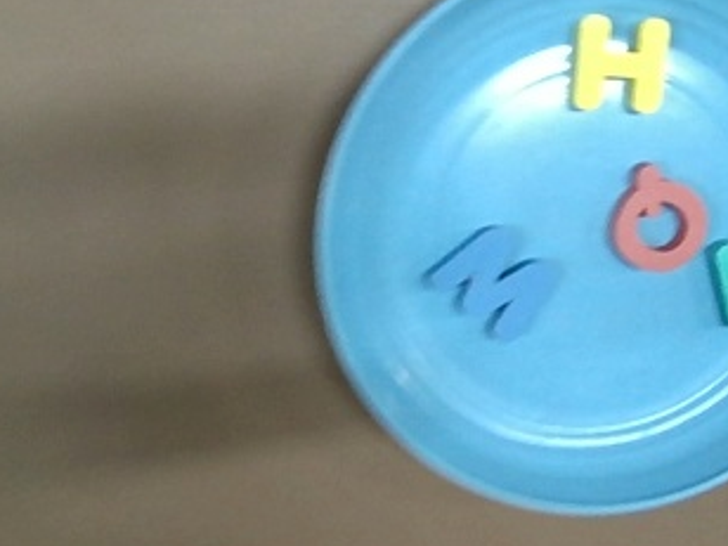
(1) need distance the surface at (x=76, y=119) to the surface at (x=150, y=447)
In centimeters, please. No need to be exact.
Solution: About 12 cm.
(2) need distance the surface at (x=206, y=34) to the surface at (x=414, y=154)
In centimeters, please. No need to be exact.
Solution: About 8 cm.
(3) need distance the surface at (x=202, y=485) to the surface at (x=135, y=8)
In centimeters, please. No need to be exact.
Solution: About 18 cm.
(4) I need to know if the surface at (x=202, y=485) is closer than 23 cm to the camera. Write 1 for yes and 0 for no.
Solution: 0
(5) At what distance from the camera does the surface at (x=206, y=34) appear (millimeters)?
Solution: Looks like 312 mm.
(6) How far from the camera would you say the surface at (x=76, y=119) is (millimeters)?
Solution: That's 318 mm.
